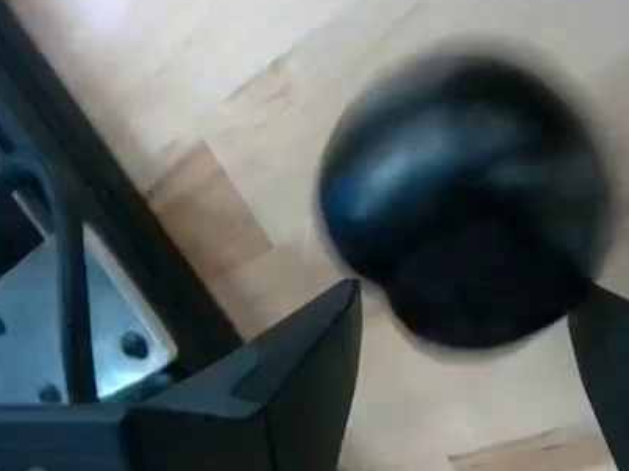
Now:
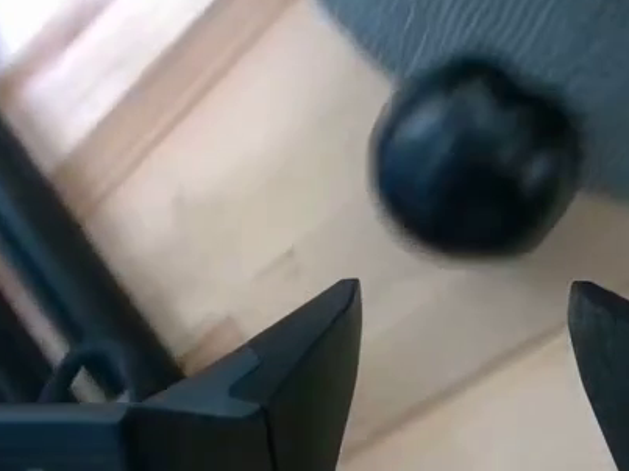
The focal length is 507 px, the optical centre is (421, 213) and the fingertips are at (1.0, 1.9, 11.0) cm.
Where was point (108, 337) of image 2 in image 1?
[46, 155]
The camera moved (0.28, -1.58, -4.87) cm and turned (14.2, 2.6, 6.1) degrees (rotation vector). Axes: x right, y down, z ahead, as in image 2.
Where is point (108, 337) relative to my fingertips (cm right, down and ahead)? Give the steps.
Match in image 1: (46, 155)
Lens distortion: small
With the camera's turn undone = (46, 155) rotated by (-14.2, -2.6, -6.1) degrees = (7, 325)
Disparity in x = 7 - 108 = -101 px
Pixels from centre = 7 - 421 = -414 px
Depth = (focal length * move right - pixels from centre * move ahead) / disparity = (507 * 0.28 - (-414) * (-4.87)) / (-101) = (141.96 - 2016.18) / (-101) = -1874.22 / (-101) = 18.6 cm
Right of the camera = (x - centre x) * depth / focal length = (108 - 421) * 18.6 / 507 = -11.5 cm
Down from the camera = (y - centre y) * depth / focal length = (337 - 213) * 18.6 / 507 = 4.5 cm
Offset = (right, down, depth) - fingertips = (-11.5, 4.5, 18.6) - (1.0, 1.9, 11.0) = (-12.5, 2.6, 7.6) cm
Between the fingers? no
